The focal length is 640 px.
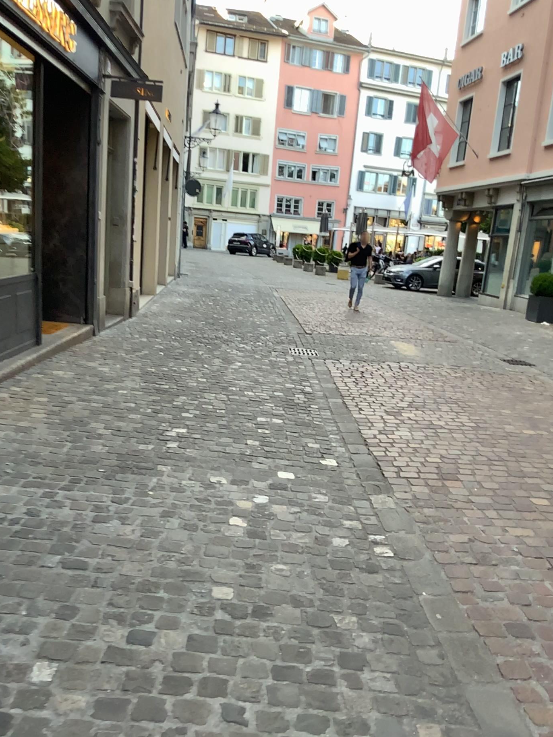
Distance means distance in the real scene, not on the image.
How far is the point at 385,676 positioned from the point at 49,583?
3.98 feet

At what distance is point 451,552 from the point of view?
2922mm

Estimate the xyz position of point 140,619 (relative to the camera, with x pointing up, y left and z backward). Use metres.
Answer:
(-0.85, 0.46, -2.18)

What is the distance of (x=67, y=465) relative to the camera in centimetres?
345

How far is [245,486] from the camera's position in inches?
136

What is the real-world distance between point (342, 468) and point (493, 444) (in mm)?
1252

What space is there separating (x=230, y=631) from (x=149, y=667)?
331mm

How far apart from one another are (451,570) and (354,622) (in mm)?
647

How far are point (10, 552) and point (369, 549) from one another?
1511mm

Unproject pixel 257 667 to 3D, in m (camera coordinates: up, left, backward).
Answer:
(-0.93, 0.06, -2.00)

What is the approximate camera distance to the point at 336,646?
2.16m

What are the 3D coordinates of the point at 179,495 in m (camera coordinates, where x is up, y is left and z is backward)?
(-0.65, 0.49, -3.25)

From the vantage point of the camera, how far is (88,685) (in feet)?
6.02

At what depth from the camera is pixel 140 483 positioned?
334 cm

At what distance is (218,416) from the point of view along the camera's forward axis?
15.3 feet

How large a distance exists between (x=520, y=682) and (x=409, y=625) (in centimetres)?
41

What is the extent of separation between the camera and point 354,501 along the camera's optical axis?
3418 millimetres

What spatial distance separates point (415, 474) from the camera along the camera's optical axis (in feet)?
12.7
